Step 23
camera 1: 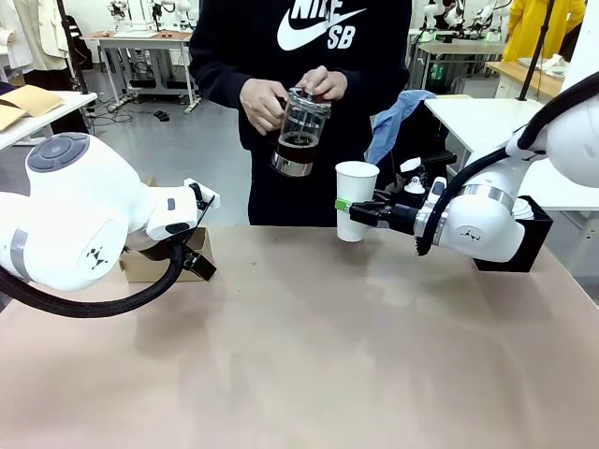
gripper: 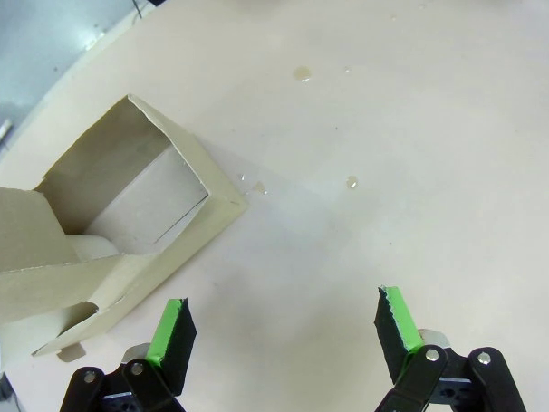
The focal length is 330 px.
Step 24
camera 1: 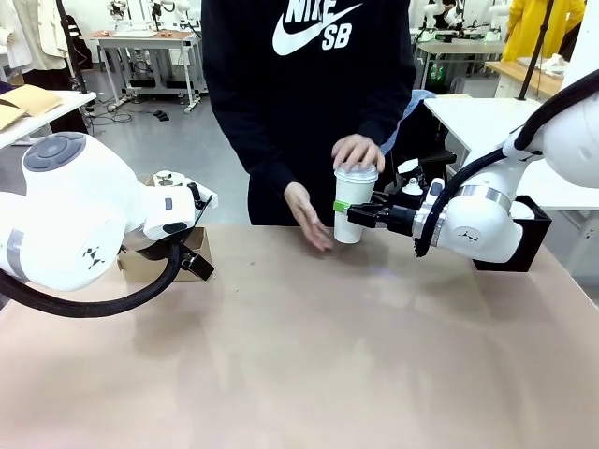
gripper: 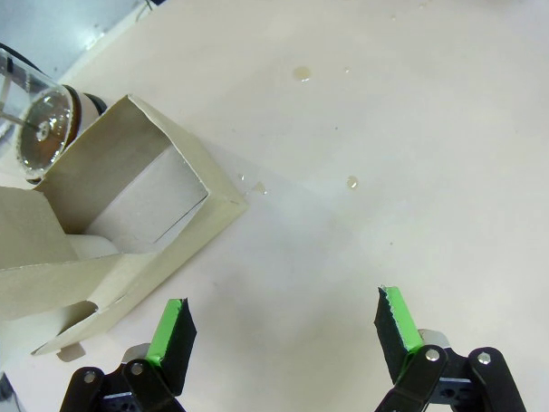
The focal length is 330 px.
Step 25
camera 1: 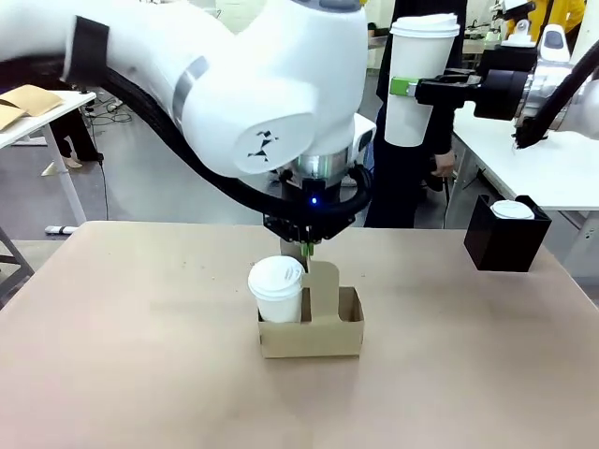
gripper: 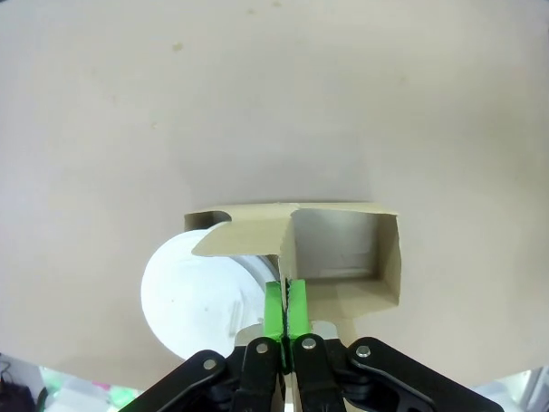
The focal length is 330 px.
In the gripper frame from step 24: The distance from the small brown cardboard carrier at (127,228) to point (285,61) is 19cm.
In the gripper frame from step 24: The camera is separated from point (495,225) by 22cm.
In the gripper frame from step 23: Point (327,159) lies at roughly 24cm from the camera.
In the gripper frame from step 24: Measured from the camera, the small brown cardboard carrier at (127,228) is 26cm away.
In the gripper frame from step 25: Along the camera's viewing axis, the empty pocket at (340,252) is 35cm out.
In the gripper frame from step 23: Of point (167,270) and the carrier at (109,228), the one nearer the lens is point (167,270).
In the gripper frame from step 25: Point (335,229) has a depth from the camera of 34cm.
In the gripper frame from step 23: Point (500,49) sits 22cm from the camera.
